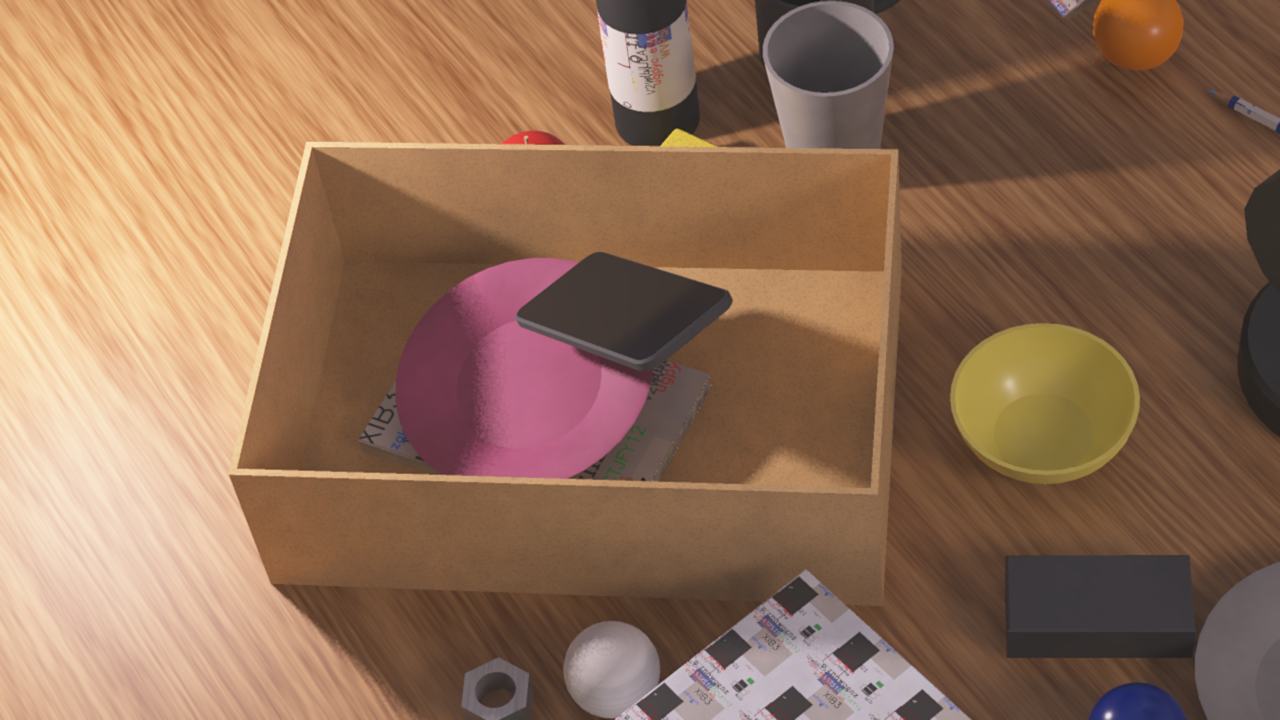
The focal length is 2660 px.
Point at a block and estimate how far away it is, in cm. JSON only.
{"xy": [1099, 606], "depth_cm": 155.4}
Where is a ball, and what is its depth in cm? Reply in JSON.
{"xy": [610, 668], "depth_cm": 153.6}
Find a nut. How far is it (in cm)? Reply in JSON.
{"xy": [496, 680], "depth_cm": 158.8}
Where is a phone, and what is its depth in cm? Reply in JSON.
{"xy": [624, 310], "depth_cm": 162.9}
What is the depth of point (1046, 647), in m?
1.56
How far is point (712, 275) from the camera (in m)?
1.77
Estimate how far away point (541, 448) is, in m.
1.67
